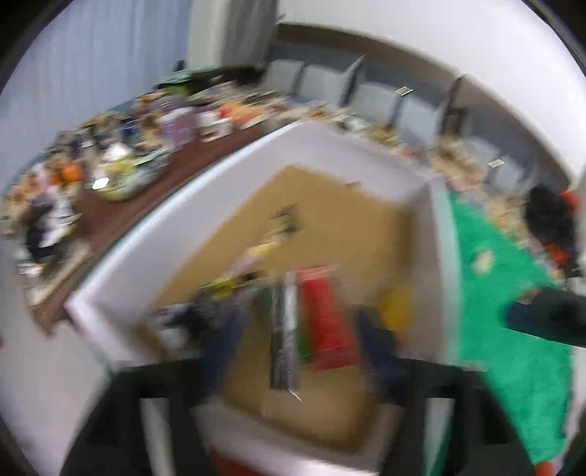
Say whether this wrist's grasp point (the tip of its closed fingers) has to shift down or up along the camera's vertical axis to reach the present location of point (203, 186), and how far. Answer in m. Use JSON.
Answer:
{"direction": "up", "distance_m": 0.113}

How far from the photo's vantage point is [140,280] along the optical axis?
0.657 ft

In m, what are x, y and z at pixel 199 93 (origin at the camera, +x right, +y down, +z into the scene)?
(-0.560, -0.917, 1.002)

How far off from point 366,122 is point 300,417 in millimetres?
1327

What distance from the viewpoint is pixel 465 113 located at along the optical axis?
878 mm

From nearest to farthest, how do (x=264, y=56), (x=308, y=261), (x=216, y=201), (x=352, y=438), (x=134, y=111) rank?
(x=352, y=438) < (x=216, y=201) < (x=308, y=261) < (x=134, y=111) < (x=264, y=56)

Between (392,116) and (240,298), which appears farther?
(392,116)

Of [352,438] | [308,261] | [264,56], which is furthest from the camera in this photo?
[264,56]

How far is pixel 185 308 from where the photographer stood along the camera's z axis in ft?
0.72

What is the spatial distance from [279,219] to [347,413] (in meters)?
0.29

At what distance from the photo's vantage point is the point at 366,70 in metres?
0.99

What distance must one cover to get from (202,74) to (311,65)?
0.67 metres

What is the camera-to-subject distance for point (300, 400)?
0.20 meters

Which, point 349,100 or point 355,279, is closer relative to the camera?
point 355,279

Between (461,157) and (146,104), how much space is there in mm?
1675

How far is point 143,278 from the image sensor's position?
0.20m

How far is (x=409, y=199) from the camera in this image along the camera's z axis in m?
0.43

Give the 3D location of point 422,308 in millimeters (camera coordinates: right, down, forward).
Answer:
(165, 75, 253)

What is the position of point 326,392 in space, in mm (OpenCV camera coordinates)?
(34, 157, 214)

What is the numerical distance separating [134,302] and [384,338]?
0.24 m

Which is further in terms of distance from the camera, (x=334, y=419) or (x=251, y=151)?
(x=251, y=151)

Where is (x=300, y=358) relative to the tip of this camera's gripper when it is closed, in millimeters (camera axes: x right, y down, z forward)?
(5, 85, 101)

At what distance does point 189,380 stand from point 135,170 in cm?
56.3

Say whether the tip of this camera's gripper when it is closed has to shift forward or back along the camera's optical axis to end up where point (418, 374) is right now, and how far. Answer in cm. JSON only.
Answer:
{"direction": "back", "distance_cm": 7.2}

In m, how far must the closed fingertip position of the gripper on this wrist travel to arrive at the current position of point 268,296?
0.14

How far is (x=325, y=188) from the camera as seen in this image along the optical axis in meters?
0.45

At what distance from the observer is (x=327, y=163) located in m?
0.47
